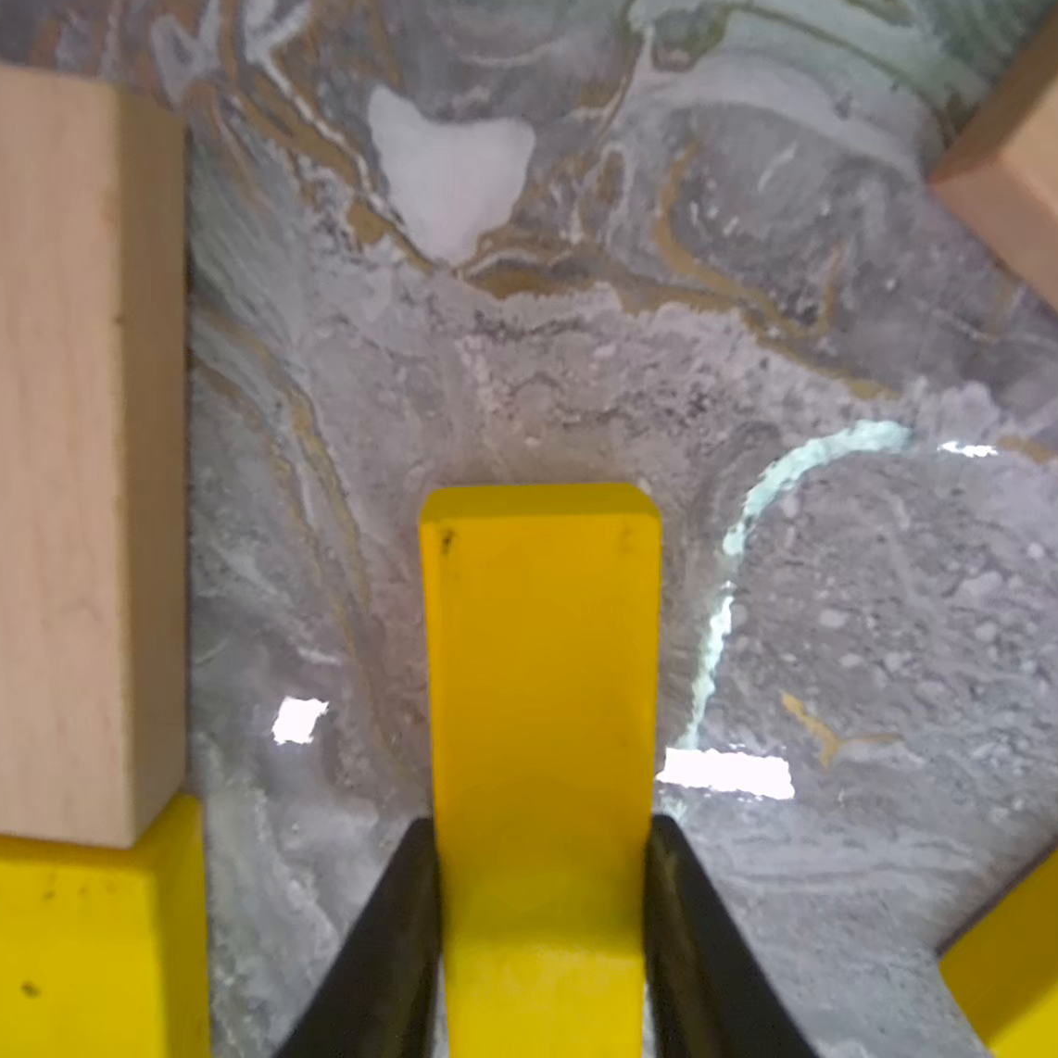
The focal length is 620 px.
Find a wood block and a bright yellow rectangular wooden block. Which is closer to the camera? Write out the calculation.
Wood block: pixel (10, 171), depth ~ 6.6 cm
Bright yellow rectangular wooden block: pixel (79, 925), depth ~ 8.7 cm
Depths: 6.6 < 8.7
Answer: wood block
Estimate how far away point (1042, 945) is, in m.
0.099
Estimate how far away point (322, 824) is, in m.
0.102
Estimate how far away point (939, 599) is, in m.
0.095
